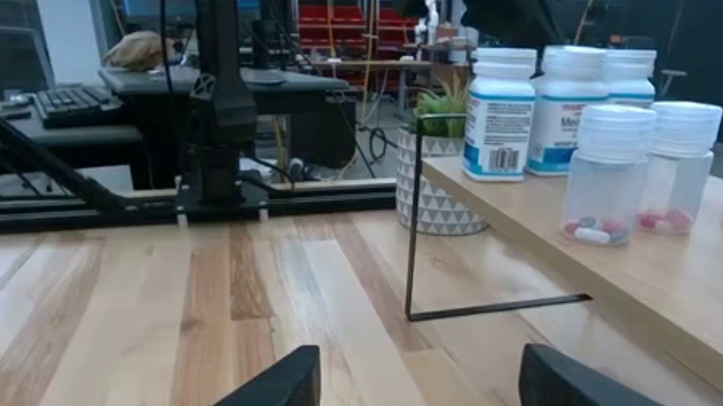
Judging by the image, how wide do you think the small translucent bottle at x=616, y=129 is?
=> 0.032 meters.
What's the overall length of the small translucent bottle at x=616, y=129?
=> 0.063 meters.
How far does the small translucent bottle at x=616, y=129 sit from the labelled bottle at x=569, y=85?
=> 0.147 meters.
